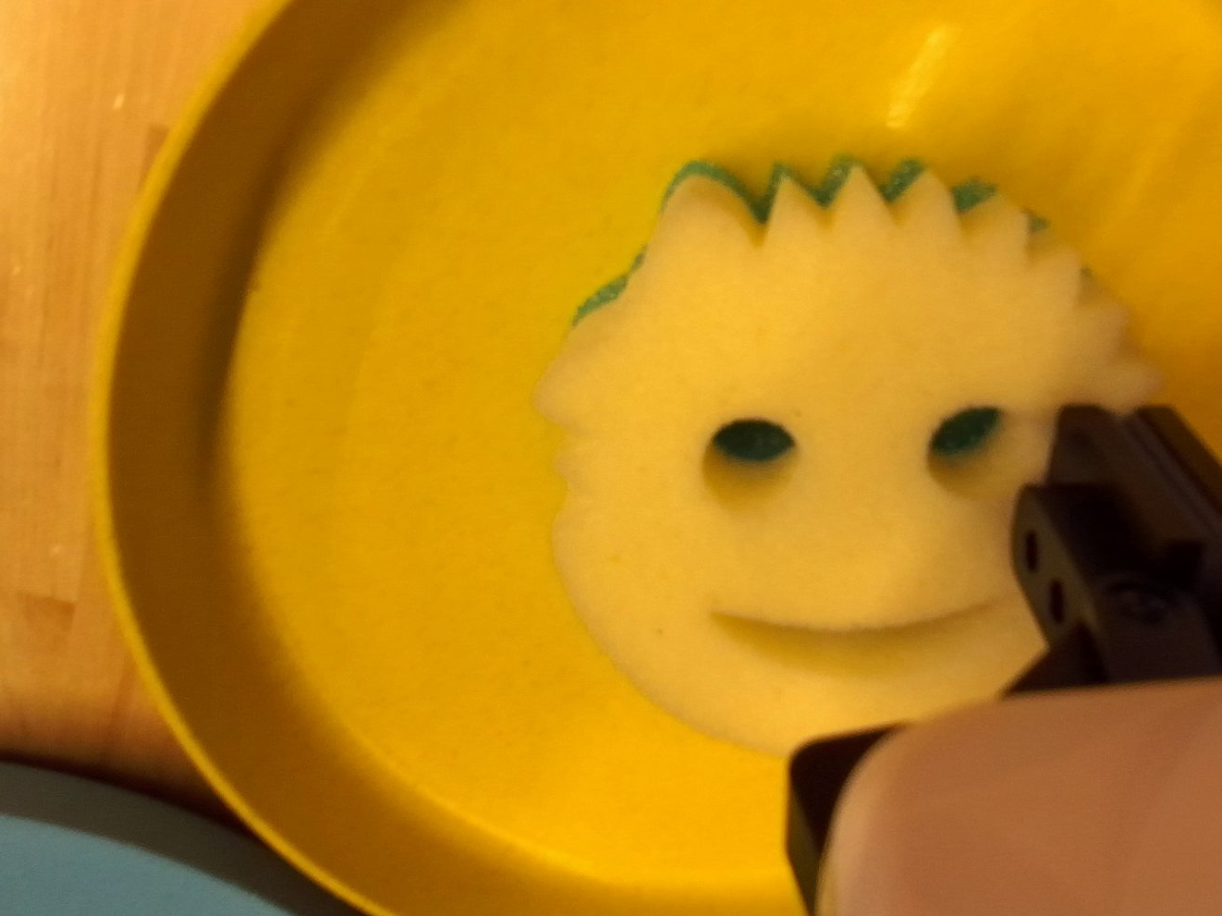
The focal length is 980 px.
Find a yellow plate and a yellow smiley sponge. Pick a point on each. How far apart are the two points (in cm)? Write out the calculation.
Yellow plate: at (427, 151), depth ≈ 16.2 cm
Yellow smiley sponge: at (810, 383), depth ≈ 14.8 cm
Difference across the image ≈ 7.4 cm
Depth difference = 16.2 − 14.8 = 1.4 cm
Total distance = √(difference across the image² + depth difference²) = √(7.4² + 1.4²) = 7.5 cm
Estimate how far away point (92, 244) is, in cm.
16.5
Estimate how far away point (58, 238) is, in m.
0.163
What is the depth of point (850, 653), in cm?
17.3
